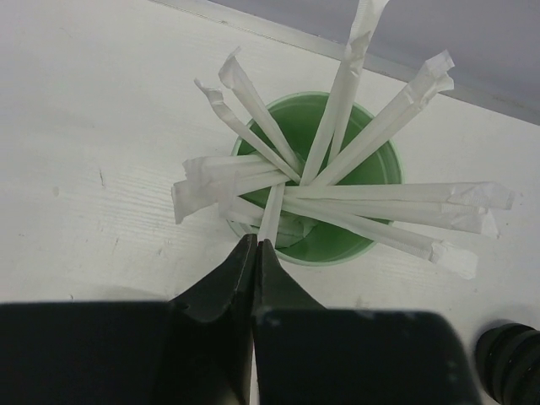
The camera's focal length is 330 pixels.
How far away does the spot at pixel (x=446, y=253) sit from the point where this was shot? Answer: 17.1 cm.
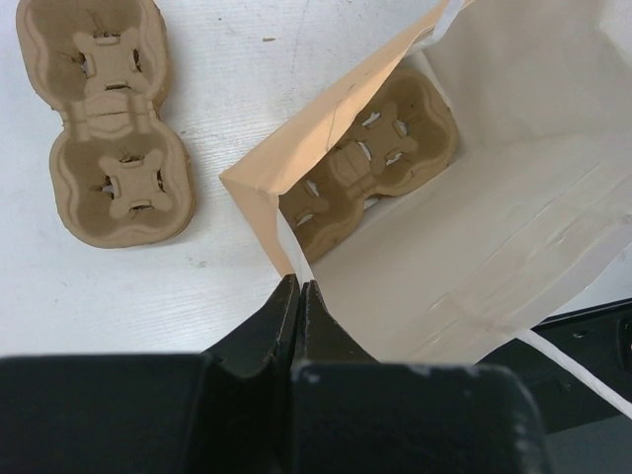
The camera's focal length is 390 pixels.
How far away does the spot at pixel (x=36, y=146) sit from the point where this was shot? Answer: 35.8 cm.
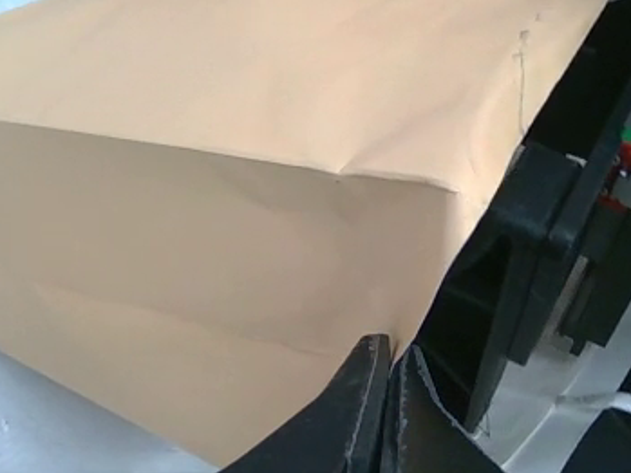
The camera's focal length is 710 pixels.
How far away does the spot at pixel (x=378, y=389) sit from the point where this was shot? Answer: 11.1 cm.
